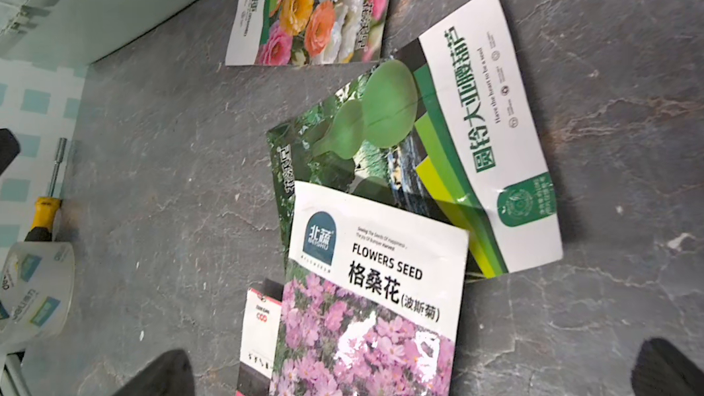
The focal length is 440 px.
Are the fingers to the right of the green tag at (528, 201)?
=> no
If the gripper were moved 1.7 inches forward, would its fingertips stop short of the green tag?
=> yes
